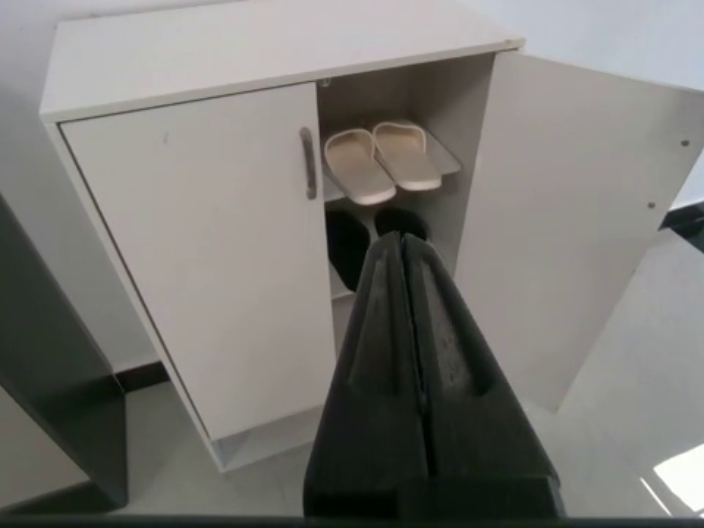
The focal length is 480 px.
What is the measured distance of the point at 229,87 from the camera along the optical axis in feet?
1.47

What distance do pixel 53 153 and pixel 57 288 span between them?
25.8 cm

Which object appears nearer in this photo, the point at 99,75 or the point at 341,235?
the point at 99,75

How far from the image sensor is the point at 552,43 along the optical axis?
92.4 centimetres

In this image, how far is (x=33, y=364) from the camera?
668 mm

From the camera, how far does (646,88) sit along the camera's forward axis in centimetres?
51.3

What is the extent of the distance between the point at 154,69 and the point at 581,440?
0.97m

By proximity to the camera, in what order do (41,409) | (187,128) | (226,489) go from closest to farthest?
(187,128), (41,409), (226,489)

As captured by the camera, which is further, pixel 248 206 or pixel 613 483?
pixel 613 483

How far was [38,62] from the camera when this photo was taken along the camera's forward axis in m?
0.61

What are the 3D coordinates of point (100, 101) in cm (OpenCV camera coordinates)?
(-22.2, -14.4, 42.4)

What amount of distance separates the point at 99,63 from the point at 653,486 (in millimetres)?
1126

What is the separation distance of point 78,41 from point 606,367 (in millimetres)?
1129

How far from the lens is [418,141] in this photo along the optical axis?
0.71m

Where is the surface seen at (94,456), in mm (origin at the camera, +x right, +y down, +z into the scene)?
(-425, 319, 784)

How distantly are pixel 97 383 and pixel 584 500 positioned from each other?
3.054 ft

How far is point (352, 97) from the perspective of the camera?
768 millimetres

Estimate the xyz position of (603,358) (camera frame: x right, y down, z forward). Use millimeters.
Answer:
(574, 216, 1064)

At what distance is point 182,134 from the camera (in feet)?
1.51

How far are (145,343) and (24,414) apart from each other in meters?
0.34

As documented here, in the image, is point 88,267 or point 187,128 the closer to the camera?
point 187,128

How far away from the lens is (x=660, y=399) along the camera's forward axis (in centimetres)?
100.7

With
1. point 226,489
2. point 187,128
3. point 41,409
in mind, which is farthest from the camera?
point 226,489
